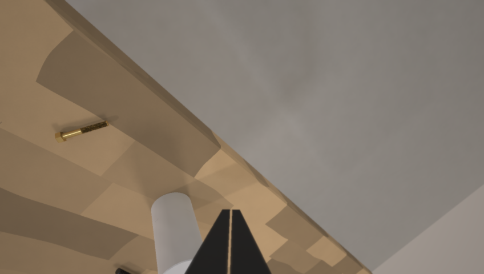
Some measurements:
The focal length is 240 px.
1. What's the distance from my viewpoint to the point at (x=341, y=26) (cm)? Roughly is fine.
127 cm.
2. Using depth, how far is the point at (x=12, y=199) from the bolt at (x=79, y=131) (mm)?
72 mm.
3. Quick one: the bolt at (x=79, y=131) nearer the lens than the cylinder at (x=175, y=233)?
Yes.
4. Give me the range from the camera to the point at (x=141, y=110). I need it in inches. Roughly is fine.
7 in.
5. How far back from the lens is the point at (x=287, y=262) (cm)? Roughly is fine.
38 cm.
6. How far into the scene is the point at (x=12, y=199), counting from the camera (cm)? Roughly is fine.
17 cm.
